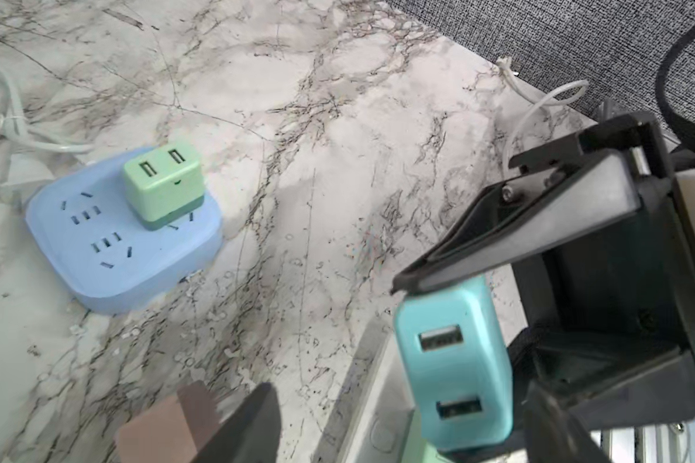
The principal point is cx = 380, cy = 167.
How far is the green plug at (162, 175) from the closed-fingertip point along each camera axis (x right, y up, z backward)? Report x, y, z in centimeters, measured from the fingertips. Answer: [-14.6, 5.4, -14.8]
